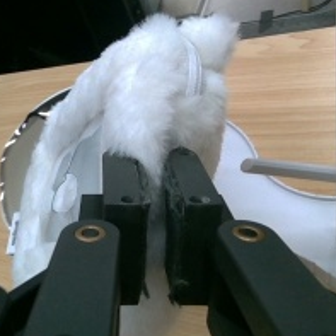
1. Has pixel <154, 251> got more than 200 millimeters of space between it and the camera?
No.
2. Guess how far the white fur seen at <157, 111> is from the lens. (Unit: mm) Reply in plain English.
It's about 105 millimeters away.
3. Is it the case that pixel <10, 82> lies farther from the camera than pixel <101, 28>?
No.
